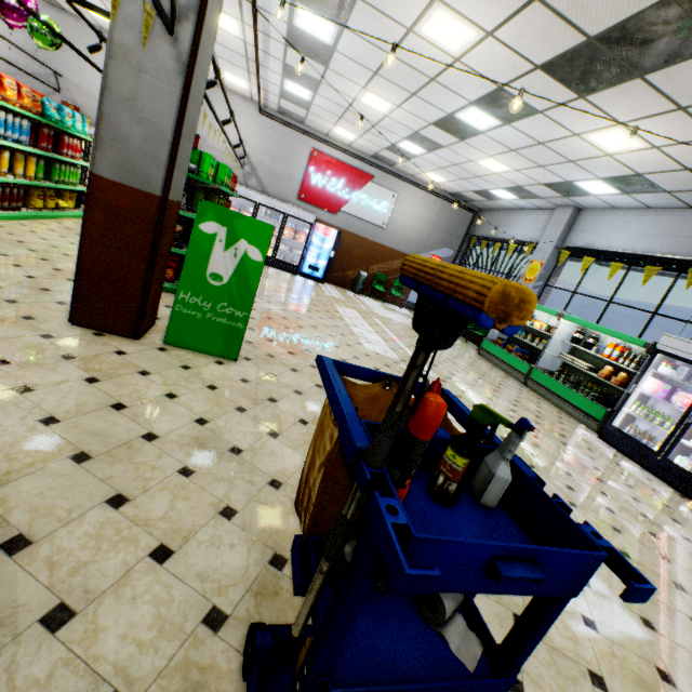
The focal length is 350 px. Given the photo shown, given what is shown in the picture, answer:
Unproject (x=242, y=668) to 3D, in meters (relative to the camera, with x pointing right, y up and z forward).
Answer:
(-0.44, -1.37, 1.47)

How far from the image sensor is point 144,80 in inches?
122

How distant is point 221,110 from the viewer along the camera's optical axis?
11602 millimetres

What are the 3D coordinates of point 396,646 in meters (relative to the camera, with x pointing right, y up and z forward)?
(0.17, -0.99, 1.15)

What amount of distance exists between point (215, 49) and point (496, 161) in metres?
7.63

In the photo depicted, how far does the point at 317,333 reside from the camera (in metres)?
6.73

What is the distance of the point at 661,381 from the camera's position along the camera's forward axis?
638 centimetres

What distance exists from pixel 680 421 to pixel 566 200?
22.3 ft

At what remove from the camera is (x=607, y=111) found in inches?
212

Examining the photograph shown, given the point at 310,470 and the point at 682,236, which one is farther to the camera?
the point at 682,236

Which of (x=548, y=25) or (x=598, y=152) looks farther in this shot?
(x=598, y=152)

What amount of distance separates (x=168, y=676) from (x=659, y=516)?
5.72 meters

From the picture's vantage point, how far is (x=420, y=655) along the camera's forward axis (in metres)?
1.14

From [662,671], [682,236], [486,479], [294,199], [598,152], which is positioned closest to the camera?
[486,479]

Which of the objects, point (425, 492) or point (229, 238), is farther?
point (229, 238)

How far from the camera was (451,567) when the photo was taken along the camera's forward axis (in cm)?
84

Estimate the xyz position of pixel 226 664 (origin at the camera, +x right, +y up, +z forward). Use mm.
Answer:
(-508, -1354, 1472)

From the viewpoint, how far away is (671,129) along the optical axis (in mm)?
5211

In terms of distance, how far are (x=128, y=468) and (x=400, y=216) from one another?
13817mm

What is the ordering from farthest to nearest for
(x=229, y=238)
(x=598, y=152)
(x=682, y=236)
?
1. (x=682, y=236)
2. (x=598, y=152)
3. (x=229, y=238)

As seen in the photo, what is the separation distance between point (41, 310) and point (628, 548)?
6576 millimetres

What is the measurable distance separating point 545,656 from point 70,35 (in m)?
16.5

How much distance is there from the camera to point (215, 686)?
1395 mm
